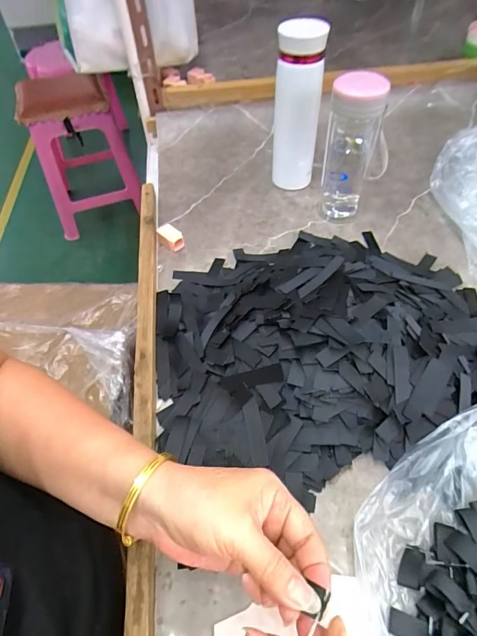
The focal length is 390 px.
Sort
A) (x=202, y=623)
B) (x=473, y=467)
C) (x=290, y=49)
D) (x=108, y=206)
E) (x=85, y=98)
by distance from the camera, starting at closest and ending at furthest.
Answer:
(x=202, y=623), (x=473, y=467), (x=290, y=49), (x=85, y=98), (x=108, y=206)

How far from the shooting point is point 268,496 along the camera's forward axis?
0.247 meters

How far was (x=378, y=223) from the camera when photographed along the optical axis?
58.5 cm

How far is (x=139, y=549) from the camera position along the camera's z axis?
0.319 meters

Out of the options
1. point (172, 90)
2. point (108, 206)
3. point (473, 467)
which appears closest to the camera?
point (473, 467)

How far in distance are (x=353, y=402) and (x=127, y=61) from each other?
2.445 feet

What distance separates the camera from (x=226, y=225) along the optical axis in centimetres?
60.4

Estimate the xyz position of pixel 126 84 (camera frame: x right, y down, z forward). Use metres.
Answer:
(-0.469, -0.975, 1.632)

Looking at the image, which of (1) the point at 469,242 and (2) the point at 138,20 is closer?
(1) the point at 469,242

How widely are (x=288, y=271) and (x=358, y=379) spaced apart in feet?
0.507

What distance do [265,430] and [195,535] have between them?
6.66 inches

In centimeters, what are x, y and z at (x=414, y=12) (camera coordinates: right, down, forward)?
(59.1, -102.5, 131.4)

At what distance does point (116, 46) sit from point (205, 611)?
86.1 cm

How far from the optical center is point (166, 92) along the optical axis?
773mm

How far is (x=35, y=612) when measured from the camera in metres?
0.253

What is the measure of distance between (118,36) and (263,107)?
0.298 m

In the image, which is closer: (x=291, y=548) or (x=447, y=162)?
(x=291, y=548)

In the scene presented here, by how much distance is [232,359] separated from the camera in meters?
0.410

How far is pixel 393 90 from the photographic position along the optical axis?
790 millimetres

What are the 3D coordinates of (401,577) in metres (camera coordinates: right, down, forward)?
(0.129, 0.205, 0.308)

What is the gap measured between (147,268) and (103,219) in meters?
1.203

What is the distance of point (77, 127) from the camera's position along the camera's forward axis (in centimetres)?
144.4

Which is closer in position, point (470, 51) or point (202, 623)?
point (202, 623)
